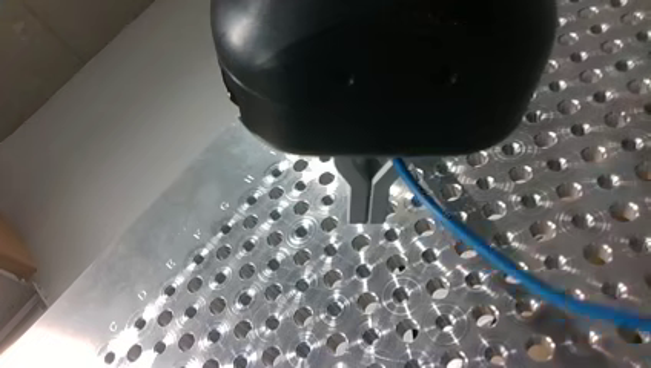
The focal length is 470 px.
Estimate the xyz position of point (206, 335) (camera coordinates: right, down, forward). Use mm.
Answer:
(-55, 61, 208)

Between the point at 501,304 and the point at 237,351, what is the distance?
10.8 cm

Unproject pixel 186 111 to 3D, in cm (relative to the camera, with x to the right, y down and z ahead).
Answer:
(-49.1, -29.8, 159.2)

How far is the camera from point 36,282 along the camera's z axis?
135.1 centimetres

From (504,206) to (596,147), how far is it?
4.3 cm

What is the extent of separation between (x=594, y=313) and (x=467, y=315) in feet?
0.134

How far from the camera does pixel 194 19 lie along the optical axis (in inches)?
76.99

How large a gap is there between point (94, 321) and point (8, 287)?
1.304 m

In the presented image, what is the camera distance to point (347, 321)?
0.186 meters

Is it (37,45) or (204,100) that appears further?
(37,45)

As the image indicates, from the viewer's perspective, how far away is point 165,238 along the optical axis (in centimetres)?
25.4

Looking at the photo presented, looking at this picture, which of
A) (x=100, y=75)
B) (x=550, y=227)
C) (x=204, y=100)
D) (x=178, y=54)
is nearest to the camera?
(x=550, y=227)

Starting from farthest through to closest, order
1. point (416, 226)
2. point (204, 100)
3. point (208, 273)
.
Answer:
point (204, 100)
point (208, 273)
point (416, 226)

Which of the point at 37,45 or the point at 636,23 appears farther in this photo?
the point at 37,45

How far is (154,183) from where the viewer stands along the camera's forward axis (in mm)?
1431

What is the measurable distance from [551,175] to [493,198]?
0.024m

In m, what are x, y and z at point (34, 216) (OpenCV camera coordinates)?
(-0.991, 0.062, 1.567)

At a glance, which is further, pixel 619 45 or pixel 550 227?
pixel 619 45

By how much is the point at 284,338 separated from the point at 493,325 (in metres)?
0.082

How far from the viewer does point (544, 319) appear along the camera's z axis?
0.524 feet

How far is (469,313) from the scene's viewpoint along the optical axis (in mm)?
170

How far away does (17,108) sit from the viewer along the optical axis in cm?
199.0

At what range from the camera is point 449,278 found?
0.181 metres
